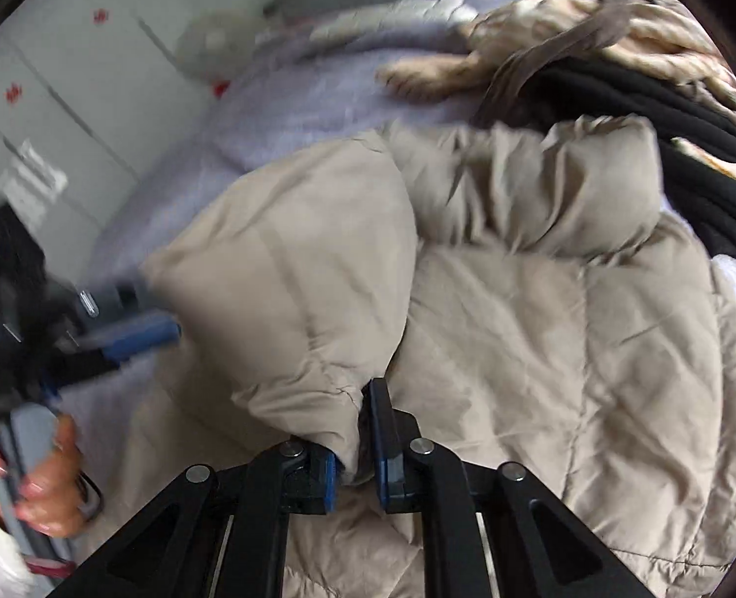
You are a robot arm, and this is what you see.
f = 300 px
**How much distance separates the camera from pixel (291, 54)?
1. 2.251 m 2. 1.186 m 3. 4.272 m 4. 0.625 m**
4.

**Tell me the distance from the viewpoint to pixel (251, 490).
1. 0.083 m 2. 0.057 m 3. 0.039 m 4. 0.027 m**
2.

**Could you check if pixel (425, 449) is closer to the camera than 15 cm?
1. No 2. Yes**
2.

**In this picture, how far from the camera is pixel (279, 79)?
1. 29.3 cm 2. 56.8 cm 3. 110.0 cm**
2.

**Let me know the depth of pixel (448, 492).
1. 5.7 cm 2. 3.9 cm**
1.

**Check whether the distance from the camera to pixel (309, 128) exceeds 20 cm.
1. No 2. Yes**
2.

